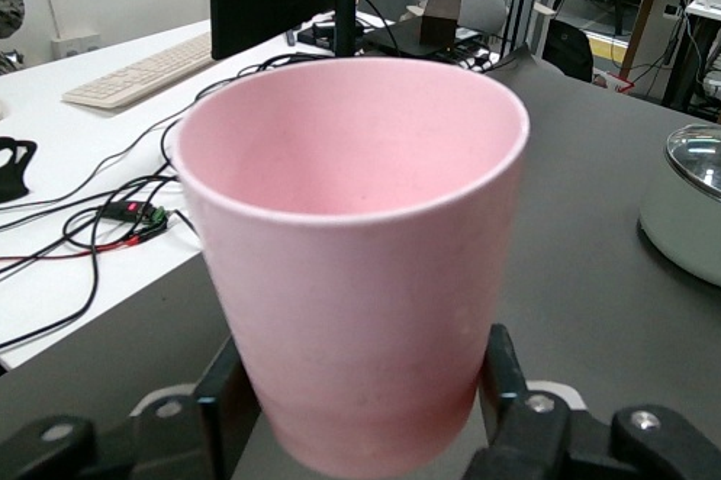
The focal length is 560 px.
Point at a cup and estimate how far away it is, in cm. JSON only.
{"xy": [350, 183], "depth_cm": 15.3}
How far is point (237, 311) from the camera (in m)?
0.103
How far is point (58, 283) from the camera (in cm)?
66.0
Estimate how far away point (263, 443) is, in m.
0.514
